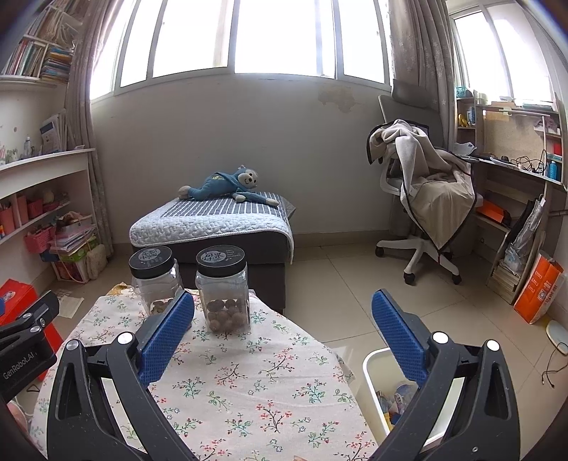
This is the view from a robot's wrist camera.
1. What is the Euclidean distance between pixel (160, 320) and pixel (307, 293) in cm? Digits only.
91
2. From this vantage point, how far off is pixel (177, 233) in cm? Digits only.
64
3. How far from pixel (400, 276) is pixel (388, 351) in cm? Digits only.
81
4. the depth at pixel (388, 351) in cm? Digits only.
34
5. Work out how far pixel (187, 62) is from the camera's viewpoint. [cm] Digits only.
91
